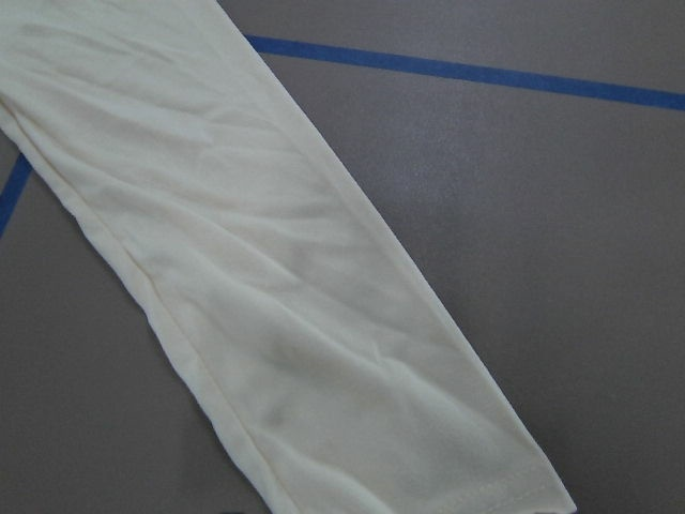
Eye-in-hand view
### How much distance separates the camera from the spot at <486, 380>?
About 20.5 cm from the camera.

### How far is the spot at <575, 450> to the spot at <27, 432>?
Roughly 22.3 cm.

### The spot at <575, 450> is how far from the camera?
The depth is 19.7 cm.

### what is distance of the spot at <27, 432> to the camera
Approximately 20.4 cm.

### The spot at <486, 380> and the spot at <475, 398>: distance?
Close to 0.9 cm.

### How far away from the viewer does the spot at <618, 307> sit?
Looks like 21.5 cm.

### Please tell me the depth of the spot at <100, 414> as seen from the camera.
It's 20.5 cm away.

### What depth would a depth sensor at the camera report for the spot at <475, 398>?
It's roughly 20.2 cm from the lens.

